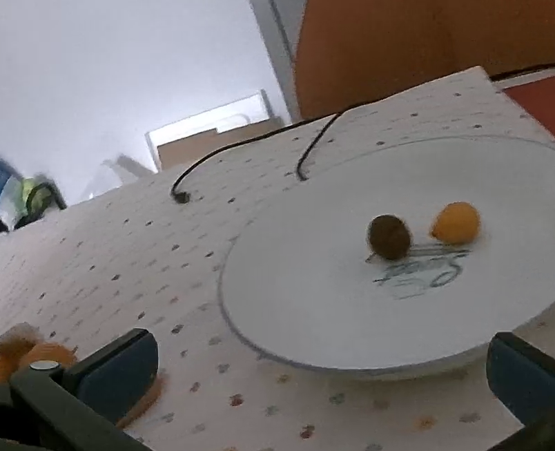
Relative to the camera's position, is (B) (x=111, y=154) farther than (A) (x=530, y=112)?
Yes

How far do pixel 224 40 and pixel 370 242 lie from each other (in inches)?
60.34

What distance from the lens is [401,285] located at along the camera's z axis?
0.888 feet

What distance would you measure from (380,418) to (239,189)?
302mm

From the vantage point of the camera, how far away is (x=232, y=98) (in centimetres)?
176.6

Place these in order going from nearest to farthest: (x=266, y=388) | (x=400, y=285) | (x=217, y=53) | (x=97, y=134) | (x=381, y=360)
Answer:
(x=381, y=360)
(x=266, y=388)
(x=400, y=285)
(x=217, y=53)
(x=97, y=134)

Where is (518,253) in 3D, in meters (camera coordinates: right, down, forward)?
(0.125, 0.015, 0.247)

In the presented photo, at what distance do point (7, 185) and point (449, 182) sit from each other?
192.5cm

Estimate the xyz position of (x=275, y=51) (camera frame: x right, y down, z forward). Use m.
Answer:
(-0.011, -0.580, 1.658)

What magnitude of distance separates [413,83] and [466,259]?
49.7 centimetres

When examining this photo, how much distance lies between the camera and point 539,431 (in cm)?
6.4

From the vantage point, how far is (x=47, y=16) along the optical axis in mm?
1649

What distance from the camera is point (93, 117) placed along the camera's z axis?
1823 mm

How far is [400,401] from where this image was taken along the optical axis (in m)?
0.210

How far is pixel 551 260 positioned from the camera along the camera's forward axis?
0.216m

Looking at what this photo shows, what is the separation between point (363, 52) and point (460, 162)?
43.1 cm

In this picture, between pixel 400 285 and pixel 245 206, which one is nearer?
pixel 400 285

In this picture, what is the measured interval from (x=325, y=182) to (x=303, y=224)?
1.43 inches

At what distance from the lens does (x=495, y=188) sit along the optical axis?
290 millimetres

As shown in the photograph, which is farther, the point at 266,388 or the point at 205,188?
the point at 205,188

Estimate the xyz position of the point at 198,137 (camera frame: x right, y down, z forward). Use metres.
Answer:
(-0.279, -0.308, 1.781)

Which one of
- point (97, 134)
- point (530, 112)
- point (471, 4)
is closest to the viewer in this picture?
point (530, 112)

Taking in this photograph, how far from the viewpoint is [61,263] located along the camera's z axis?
0.484 meters
